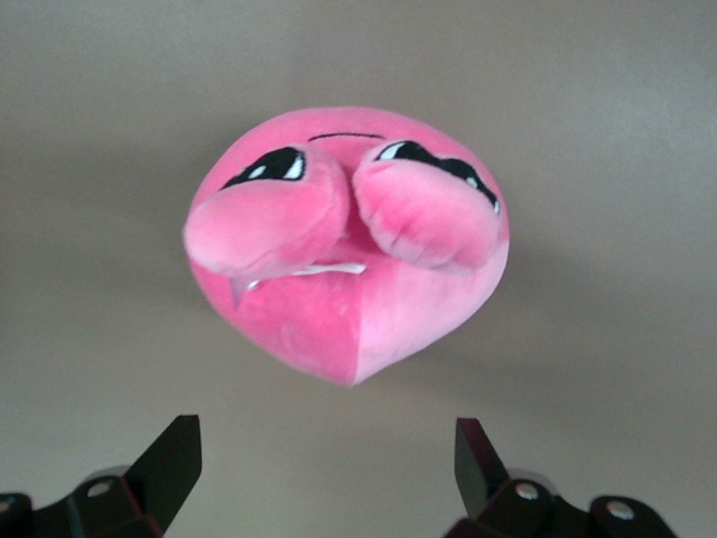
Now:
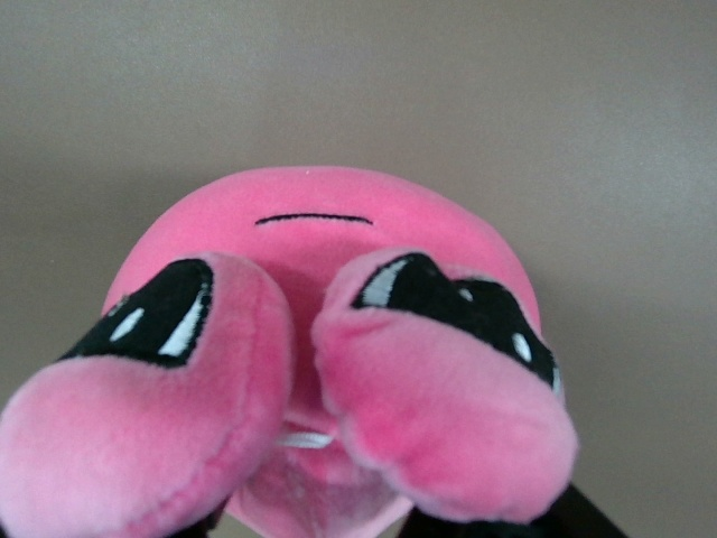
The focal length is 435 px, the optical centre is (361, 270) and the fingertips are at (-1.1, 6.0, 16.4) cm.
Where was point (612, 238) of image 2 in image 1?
[570, 166]
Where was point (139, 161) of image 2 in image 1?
[197, 112]
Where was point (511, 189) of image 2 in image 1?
[490, 129]
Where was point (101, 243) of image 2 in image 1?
[169, 178]
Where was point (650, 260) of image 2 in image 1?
[600, 184]
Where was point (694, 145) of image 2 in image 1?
[635, 90]
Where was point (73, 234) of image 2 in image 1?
[146, 171]
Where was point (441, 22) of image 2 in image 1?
out of view
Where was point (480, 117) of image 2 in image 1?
[465, 70]
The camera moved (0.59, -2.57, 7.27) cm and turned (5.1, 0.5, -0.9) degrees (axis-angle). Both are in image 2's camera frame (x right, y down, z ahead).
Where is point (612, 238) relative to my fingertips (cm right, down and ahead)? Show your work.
Same point in image 1: (570, 166)
Lens distortion: small
Corrected for the turn = (570, 166) rotated by (-5.1, -0.5, 0.9) degrees = (563, 210)
Disparity in x = 563 - 612 = -49 px
Pixels from centre = 563 - 361 = 202 px
Depth = (focal length * move right - pixels from centre * move ahead) / disparity = (435 * 0.59 - 202 * 7.27) / (-49) = (256.65 - 1468.54) / (-49) = -1211.89 / (-49) = 24.7 cm
Right of the camera: about 14.4 cm
Down from the camera: about -1.9 cm
Offset = (right, down, depth) - fingertips = (14.4, -1.9, 24.7) - (-1.1, 6.0, 16.4) = (15.5, -7.9, 8.3) cm
Between the fingers? no
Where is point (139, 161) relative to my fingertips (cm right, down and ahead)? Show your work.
Same point in image 1: (197, 112)
Lens distortion: small
Corrected for the turn = (197, 112) rotated by (-5.1, -0.5, 0.9) degrees = (199, 152)
Disparity in x = 199 - 139 = 60 px
Pixels from centre = 199 - 361 = -162 px
Depth = (focal length * move right - pixels from centre * move ahead) / disparity = (435 * 0.59 - (-162) * 7.27) / 60 = (256.65 - (-1177.74)) / 60 = 1434.39 / 60 = 23.9 cm
Right of the camera: about -12.3 cm
Down from the camera: about -6.1 cm
Offset = (right, down, depth) - fingertips = (-12.3, -6.1, 23.9) - (-1.1, 6.0, 16.4) = (-11.2, -12.1, 7.5) cm
Between the fingers? no
